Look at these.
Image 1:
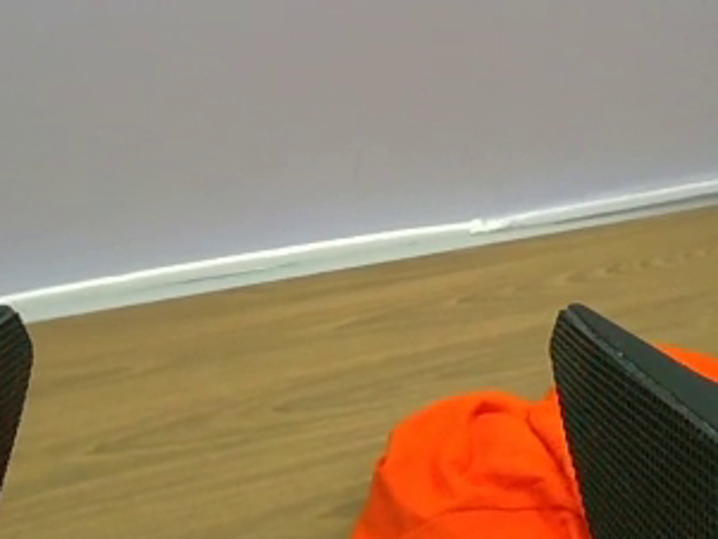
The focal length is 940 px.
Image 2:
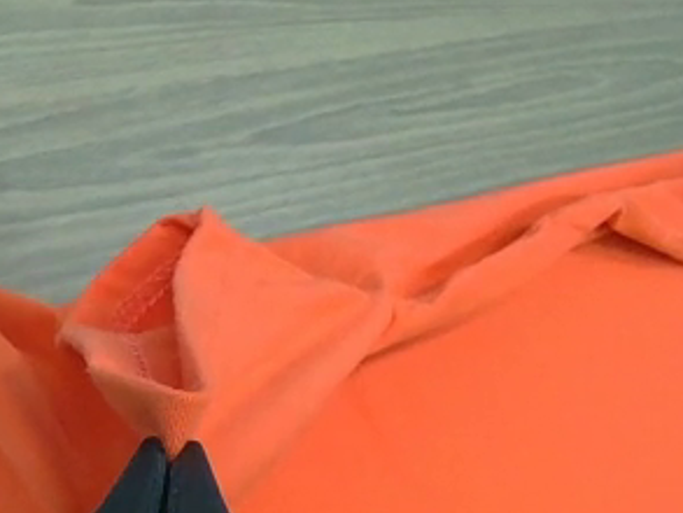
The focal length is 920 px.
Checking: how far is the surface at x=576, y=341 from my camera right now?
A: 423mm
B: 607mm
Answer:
A
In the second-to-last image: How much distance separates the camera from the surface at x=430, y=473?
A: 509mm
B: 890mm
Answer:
A
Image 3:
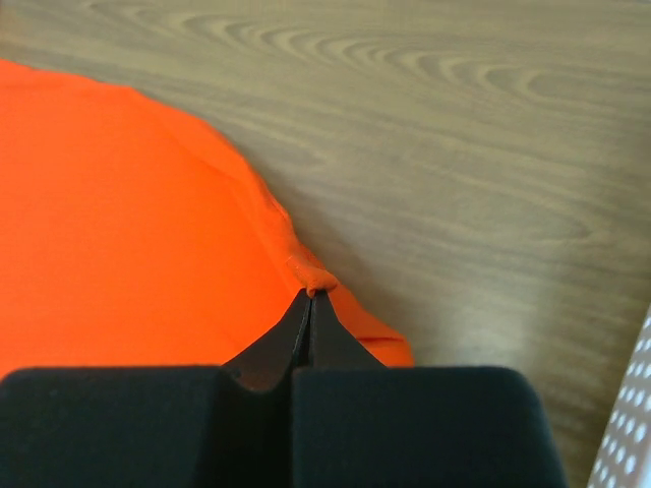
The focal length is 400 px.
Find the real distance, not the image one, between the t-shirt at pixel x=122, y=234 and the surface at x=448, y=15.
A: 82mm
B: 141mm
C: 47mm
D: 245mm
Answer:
D
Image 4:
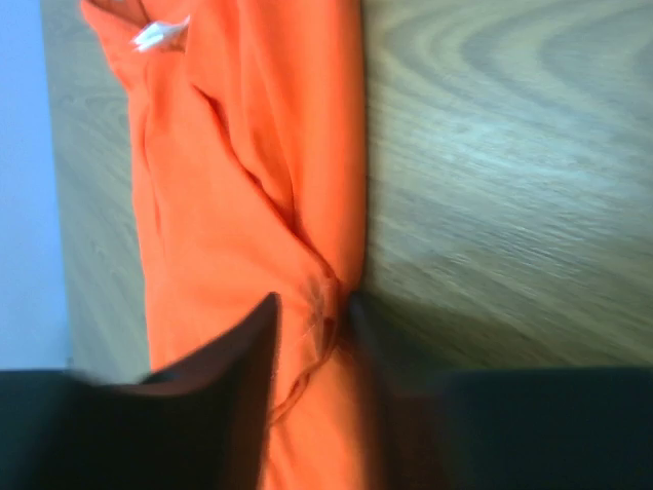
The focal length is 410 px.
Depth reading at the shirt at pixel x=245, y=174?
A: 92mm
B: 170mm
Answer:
B
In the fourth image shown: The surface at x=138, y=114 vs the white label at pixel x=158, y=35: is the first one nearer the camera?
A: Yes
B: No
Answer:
B
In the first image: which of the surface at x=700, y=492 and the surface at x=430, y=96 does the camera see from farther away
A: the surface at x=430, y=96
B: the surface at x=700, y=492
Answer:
A
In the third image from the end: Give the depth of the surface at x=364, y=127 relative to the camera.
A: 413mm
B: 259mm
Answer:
A
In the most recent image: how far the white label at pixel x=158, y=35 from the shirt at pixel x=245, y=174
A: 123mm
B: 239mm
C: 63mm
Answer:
A
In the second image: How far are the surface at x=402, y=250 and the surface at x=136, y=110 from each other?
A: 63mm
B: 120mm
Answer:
B
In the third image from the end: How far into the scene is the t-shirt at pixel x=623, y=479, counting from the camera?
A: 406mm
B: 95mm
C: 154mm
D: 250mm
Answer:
A
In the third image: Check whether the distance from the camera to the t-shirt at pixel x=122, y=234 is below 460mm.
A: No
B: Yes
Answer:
B
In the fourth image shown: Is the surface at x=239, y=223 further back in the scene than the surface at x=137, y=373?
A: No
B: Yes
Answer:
A
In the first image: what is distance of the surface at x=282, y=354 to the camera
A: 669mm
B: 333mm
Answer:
A
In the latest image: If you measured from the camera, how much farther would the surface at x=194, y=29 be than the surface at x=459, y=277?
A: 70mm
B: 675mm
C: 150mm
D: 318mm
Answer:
A
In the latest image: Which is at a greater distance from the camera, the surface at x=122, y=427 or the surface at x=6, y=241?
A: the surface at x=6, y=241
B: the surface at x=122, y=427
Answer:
A
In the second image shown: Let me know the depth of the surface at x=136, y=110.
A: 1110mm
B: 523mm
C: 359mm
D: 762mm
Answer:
C
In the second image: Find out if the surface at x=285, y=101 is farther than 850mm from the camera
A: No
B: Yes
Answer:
A
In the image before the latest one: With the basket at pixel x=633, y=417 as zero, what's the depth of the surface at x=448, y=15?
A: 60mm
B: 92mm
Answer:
B
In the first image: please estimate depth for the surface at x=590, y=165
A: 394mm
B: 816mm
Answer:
B
